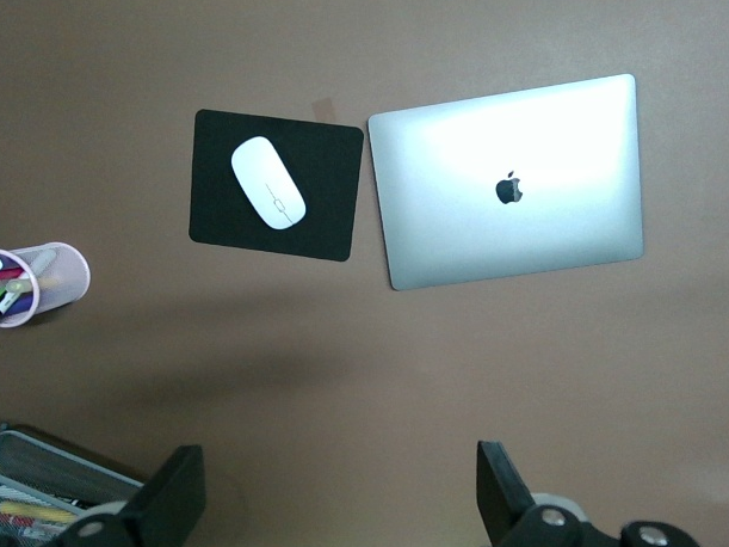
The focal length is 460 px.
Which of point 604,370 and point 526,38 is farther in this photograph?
point 604,370

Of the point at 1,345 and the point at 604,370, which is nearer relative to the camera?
the point at 604,370

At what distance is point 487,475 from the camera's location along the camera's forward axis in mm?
133

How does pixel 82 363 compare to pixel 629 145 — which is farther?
pixel 82 363

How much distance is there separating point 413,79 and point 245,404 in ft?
1.52

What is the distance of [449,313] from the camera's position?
578 mm

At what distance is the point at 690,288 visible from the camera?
54.7 cm

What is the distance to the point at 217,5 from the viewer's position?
1.768 feet

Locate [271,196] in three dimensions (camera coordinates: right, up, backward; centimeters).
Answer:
(-11.0, 9.1, -55.0)

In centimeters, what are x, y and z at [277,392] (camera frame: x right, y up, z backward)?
(-11.6, -15.8, -61.6)

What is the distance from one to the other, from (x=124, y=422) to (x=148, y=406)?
1.77 inches

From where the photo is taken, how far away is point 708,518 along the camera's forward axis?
0.59 meters

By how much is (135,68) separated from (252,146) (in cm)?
17.3

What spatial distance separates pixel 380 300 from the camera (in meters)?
0.58

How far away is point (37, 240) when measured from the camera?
1.996 feet

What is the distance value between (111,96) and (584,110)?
0.56 m

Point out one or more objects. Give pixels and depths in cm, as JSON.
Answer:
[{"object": "pen tray", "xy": [41, 495], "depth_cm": 49.9}]

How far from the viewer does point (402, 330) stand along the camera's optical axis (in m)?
0.59
